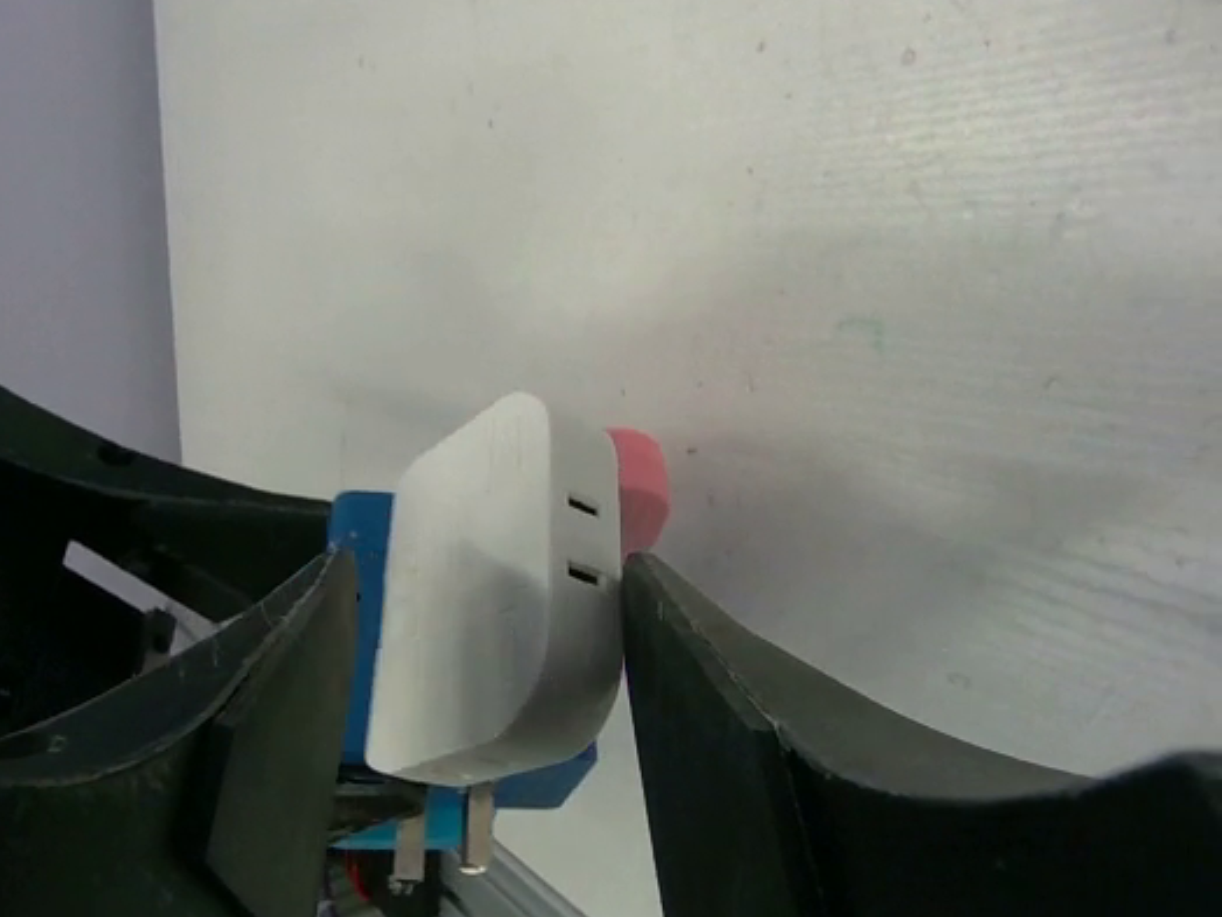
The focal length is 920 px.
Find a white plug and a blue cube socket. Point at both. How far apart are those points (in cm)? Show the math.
White plug: pixel (500, 656), depth ≈ 14.9 cm
Blue cube socket: pixel (360, 512), depth ≈ 20.6 cm
Gap across the image ≈ 3.7 cm
Depth gap = 20.6 - 14.9 = 5.7 cm
Straight-line distance = √(gap across the image² + depth gap²) = √(3.7² + 5.7²) = 6.8 cm
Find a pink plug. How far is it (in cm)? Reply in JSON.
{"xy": [640, 453], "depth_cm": 22.1}
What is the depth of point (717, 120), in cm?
25.0
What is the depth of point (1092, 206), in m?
0.179
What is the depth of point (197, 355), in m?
0.625
